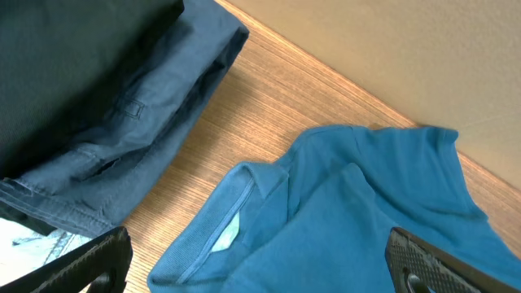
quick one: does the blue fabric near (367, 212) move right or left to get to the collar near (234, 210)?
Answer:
left
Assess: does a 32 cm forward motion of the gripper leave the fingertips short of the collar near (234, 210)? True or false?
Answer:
False
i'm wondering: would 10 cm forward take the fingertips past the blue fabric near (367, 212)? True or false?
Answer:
False
